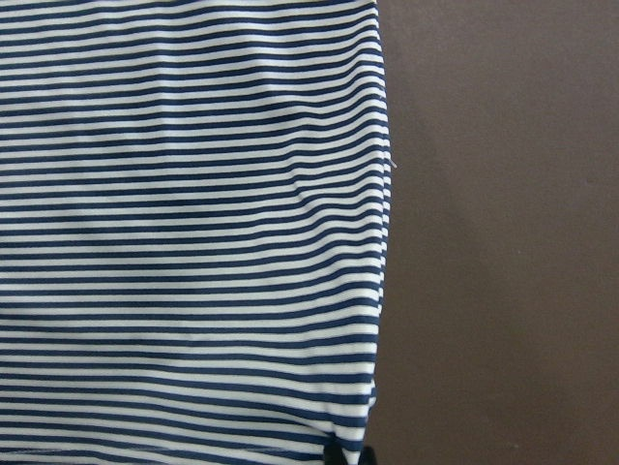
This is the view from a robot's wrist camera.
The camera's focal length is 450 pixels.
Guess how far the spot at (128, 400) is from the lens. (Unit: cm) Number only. 20.2
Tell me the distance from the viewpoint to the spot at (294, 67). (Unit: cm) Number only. 22.0
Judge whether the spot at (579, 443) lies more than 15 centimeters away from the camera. yes
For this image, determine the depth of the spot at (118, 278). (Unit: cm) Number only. 21.7
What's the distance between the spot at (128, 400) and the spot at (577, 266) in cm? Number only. 21.5
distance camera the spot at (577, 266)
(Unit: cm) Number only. 20.7
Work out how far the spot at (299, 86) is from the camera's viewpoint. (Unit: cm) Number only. 21.8
